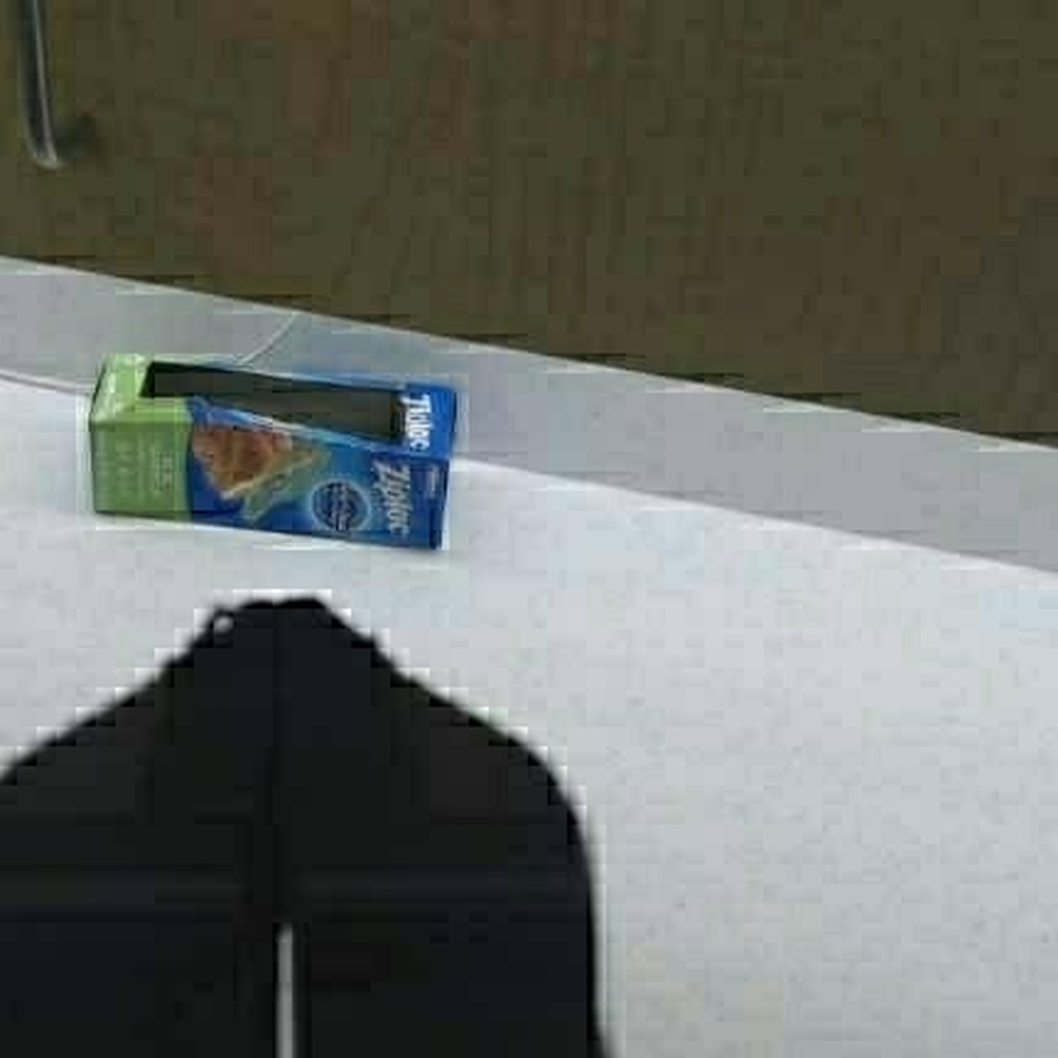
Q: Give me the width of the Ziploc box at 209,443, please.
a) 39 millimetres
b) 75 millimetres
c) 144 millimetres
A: b)
